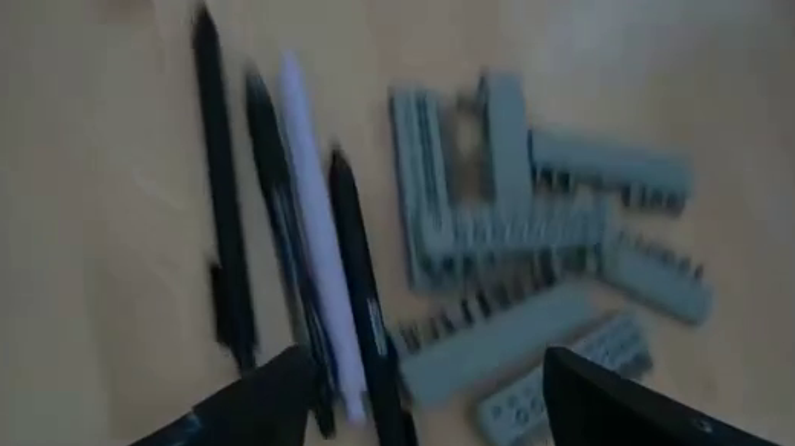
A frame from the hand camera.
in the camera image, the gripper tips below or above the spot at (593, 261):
below
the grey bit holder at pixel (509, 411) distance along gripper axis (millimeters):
58
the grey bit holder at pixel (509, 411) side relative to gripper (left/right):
right
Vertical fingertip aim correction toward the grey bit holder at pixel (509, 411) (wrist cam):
down
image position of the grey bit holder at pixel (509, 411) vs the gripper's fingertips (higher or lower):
lower
